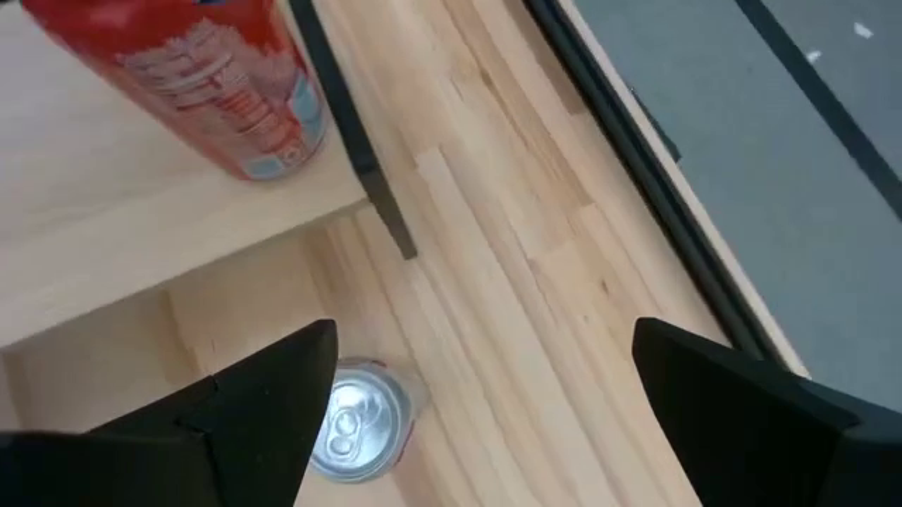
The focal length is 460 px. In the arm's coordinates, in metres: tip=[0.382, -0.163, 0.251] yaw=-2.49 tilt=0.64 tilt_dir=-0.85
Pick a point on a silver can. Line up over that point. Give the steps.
Silver can: at (377, 400)
Going straight down, the gripper lands at: (477, 371)
Gap right in the picture ≈ -0.055 m
Gap up in the picture ≈ -0.019 m
Picture right, in the arm's axes = (cos(yaw), sin(yaw)) = (cos(-2.49), sin(-2.49)) = (-0.795, -0.606)
Picture up, in the arm's axes = (-sin(yaw), cos(yaw)) = (0.606, -0.795)
Move = gap right * picture right + gap up * picture up = -0.055 * (-0.795, -0.606) + (-0.019) * (0.606, -0.795) = (0.032, 0.048) m
Target = tip + move = (0.382, -0.163) + (0.032, 0.048) = (0.414, -0.115) m
Length of the move = sqrt(0.032^2 + 0.048^2) = 0.058 m
Lined up before the move (within 0.02 m)? 0.058 >= 0.02, so no
